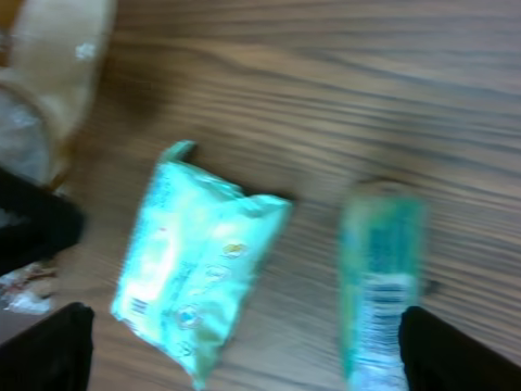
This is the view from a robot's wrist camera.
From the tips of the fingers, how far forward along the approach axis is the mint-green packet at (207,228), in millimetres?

75 mm ahead.

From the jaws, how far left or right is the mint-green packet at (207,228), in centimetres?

2 cm left or so.

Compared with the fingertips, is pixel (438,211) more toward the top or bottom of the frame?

Pixel (438,211) is closer to the top edge than the fingertips.

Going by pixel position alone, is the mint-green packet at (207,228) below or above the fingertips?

In the photo, the mint-green packet at (207,228) is above the fingertips.

